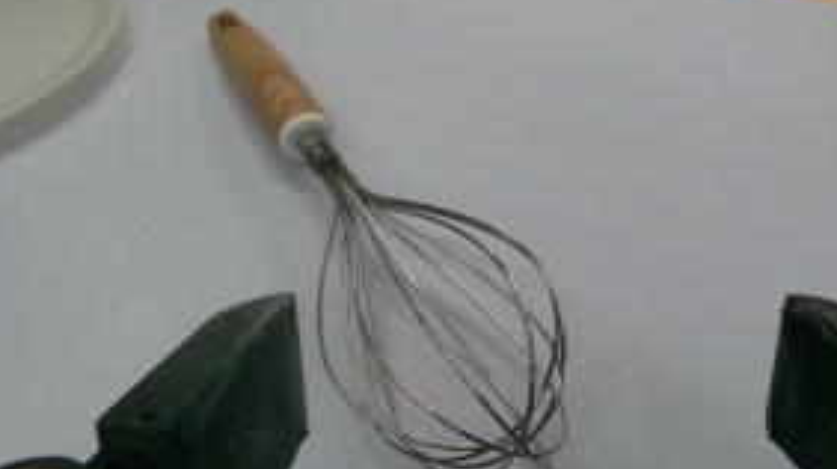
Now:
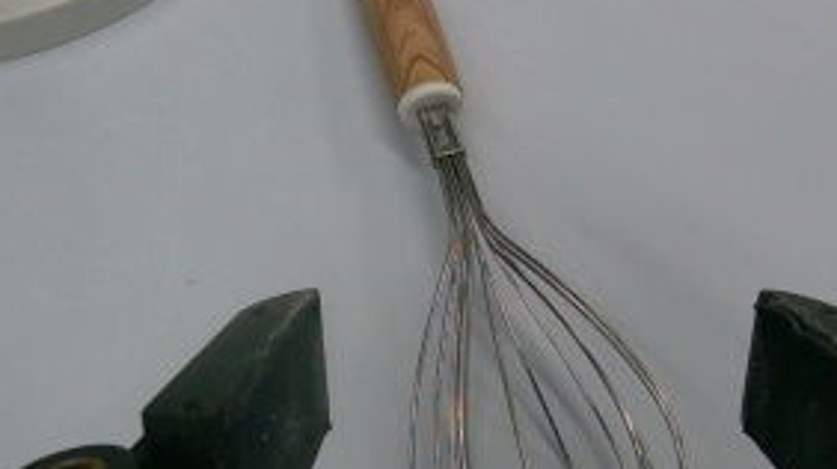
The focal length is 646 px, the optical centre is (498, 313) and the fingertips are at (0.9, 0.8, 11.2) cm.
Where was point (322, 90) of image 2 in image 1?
[215, 154]
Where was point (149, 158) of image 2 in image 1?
[69, 227]
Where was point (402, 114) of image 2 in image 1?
[282, 146]
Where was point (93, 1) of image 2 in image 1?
[4, 128]
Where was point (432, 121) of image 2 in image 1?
[308, 143]
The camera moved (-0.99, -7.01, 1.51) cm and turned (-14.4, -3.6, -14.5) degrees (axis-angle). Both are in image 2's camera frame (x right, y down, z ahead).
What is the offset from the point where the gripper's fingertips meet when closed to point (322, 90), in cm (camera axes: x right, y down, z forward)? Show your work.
In image 1: (215, 154)
Lens distortion: small
Without the rotation = (215, 154) rotated by (14.4, 3.6, 14.5) degrees = (307, -96)
Shift in y = -96 − 90 = -186 px
Pixels from centre = -96 − 313 = -409 px
Depth = (focal length × move down − pixels from centre × move ahead) / shift = (646 × (-7.01) − (-409) × 1.51) / (-186) = (-4528.46 − (-617.59)) / (-186) = -3910.87 / (-186) = 21.0 cm
Right of the camera = (x − centre x) × depth / focal length = (322 − 498) × 21.0 / 646 = -5.7 cm
Down from the camera = (y − centre y) × depth / focal length = (90 − 313) × 21.0 / 646 = -7.2 cm
From the fingertips = (right, down, depth) − fingertips = (-5.7, -7.2, 21.0) − (0.9, 0.8, 11.2) = (-6.6, -8.0, 9.8) cm
Between the fingers? no
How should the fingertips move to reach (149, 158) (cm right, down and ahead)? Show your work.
In image 1: (69, 227)
Lens distortion: small
Without the rotation = (69, 227) rotated by (14.4, 3.6, 14.5) degrees = (148, -48)
Shift in y = -48 − 158 = -206 px
Pixels from centre = -48 − 313 = -361 px
Depth = (focal length × move down − pixels from centre × move ahead) / shift = (646 × (-7.01) − (-361) × 1.51) / (-206) = (-4528.46 − (-545.11)) / (-206) = -3983.35 / (-206) = 19.3 cm
Right of the camera = (x − centre x) × depth / focal length = (149 − 498) × 19.3 / 646 = -10.4 cm
Down from the camera = (y − centre y) × depth / focal length = (158 − 313) × 19.3 / 646 = -4.6 cm
From the fingertips = (right, down, depth) − fingertips = (-10.4, -4.6, 19.3) − (0.9, 0.8, 11.2) = (-11.3, -5.4, 8.1) cm
Between the fingers? no
